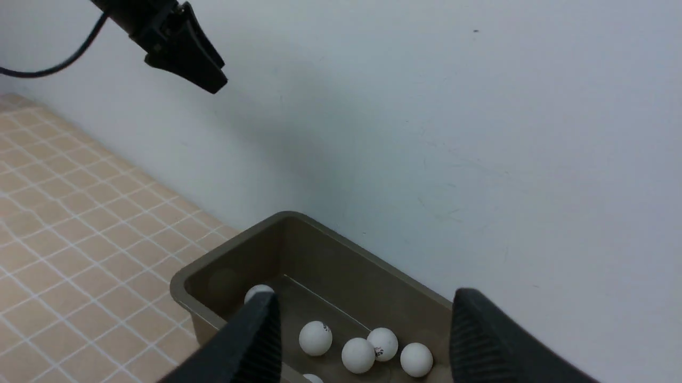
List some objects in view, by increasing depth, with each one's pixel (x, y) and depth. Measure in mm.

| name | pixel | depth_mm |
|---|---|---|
| white ball | [358, 356] | 572 |
| white ball | [315, 338] | 581 |
| white ball | [416, 360] | 588 |
| white ball | [384, 342] | 599 |
| dark brown tray | [315, 273] | 676 |

